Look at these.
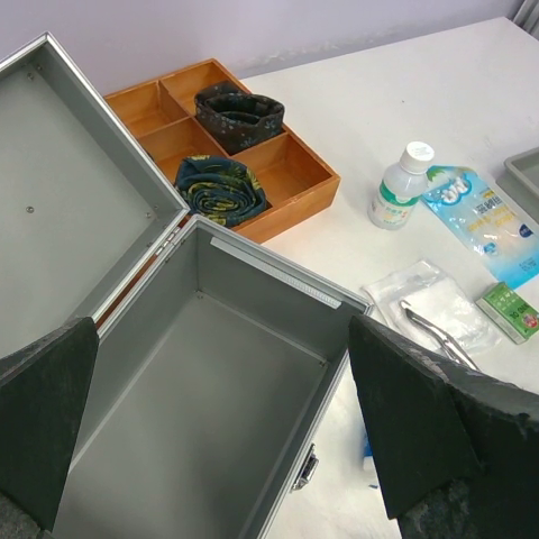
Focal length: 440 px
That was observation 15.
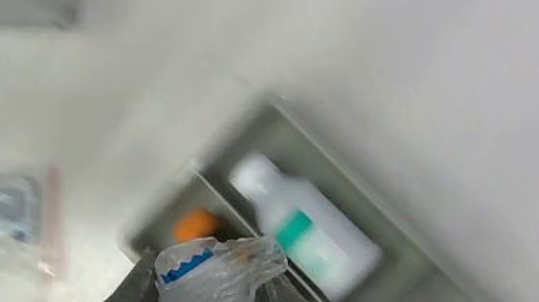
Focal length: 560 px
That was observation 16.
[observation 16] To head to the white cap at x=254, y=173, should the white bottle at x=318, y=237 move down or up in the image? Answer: up
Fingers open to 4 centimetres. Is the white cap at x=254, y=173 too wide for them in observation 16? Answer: no
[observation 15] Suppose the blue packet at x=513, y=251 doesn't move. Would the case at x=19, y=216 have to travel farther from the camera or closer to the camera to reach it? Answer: farther
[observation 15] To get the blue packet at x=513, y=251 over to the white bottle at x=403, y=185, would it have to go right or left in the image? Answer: left
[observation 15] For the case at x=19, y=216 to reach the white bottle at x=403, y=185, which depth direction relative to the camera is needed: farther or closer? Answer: farther
